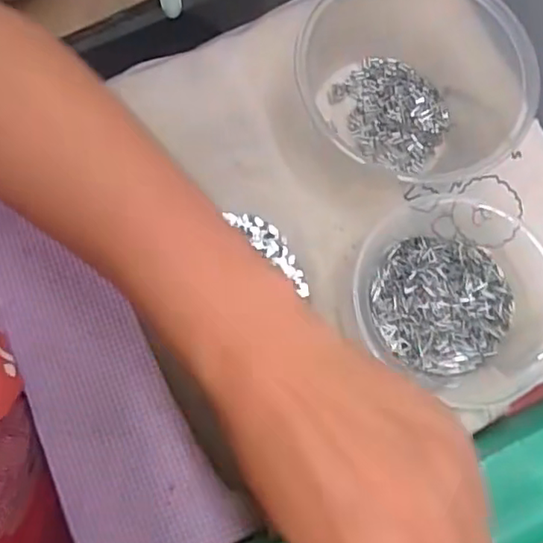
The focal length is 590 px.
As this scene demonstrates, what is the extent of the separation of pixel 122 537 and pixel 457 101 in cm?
36.7

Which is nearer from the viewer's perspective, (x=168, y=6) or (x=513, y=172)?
(x=168, y=6)

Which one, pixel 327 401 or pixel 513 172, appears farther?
pixel 513 172

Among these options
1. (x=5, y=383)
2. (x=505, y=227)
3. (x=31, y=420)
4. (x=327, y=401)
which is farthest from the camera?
(x=505, y=227)

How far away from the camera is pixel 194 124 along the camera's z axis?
0.41 meters

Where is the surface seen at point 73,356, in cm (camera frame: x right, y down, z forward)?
(-12.7, 5.4, 37.7)

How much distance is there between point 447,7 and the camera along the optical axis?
0.38m

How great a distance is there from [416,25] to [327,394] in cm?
29.2

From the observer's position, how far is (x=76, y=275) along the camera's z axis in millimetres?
385

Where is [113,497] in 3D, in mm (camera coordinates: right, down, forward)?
(-97, 137, 368)

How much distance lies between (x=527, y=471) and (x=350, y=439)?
186 mm

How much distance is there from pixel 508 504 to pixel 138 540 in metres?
0.21

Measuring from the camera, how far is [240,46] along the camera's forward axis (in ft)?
1.40

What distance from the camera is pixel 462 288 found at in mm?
382

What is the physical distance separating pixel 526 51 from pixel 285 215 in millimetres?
178

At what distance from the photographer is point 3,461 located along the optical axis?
33.6 cm

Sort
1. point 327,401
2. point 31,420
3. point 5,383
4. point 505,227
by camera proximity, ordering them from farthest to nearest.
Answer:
point 505,227, point 31,420, point 5,383, point 327,401

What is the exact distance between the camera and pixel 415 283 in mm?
383

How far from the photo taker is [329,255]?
40.0cm

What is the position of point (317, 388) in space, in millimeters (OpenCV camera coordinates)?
(15, 40, 207)

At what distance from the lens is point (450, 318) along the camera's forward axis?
1.238ft

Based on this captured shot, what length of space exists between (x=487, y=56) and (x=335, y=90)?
105 millimetres
